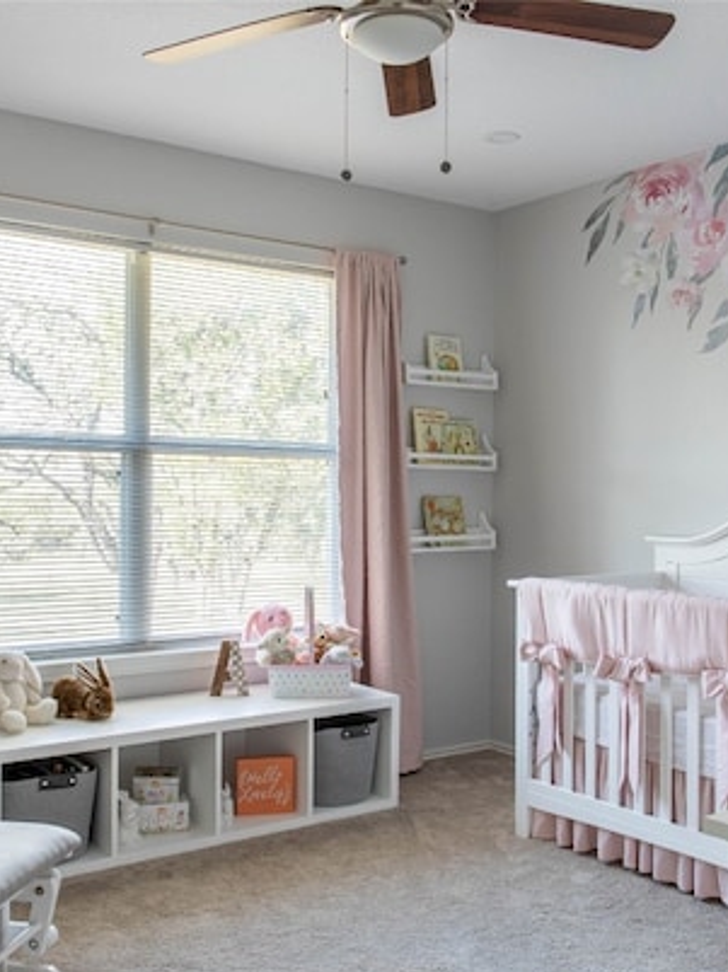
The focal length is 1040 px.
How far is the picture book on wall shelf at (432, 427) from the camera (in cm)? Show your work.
Endpoints: (430, 406), (430, 454)
True size ~ 20.1 cm
Size in the image = 454 - 406 = 48 px
Depth = focal length * true size / size in the image = 1040 * 20.1 / 48 = 435.5 cm
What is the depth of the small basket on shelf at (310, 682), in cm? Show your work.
Endpoints: (267, 682), (352, 682)
True size ~ 29.8 cm
Size in the image = 352 - 267 = 85 px
Depth = focal length * true size / size in the image = 1040 * 29.8 / 85 = 364.6 cm
